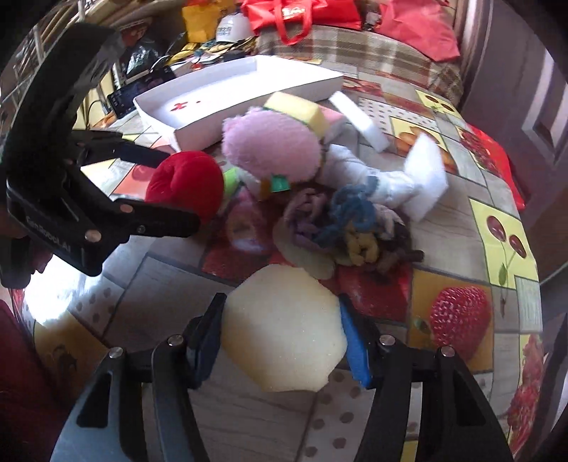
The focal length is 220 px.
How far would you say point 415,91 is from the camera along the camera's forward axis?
0.384 m

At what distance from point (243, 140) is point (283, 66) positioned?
0.374 m

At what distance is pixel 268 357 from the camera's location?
8.8 centimetres

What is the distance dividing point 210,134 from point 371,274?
0.216 m

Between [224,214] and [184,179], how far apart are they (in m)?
0.052

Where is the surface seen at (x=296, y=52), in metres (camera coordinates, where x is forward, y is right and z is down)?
(0.564, 0.054, -0.669)

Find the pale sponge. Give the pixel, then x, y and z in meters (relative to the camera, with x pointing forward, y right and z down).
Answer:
(284,327), at (0.093, 0.001, 0.039)

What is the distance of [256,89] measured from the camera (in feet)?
1.071

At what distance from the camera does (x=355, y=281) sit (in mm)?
150

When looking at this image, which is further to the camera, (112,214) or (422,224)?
(422,224)

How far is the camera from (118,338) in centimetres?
11.9

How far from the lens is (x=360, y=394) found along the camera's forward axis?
0.351 feet

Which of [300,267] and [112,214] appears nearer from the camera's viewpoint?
[112,214]

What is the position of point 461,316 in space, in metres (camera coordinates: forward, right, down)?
(0.127, 0.150, 0.063)

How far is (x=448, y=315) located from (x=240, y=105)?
29.2 centimetres

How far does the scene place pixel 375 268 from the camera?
148mm

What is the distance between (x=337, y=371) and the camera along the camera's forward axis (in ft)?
0.382

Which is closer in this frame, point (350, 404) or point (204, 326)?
point (204, 326)

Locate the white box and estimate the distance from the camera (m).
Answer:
(245, 89), 0.329 m
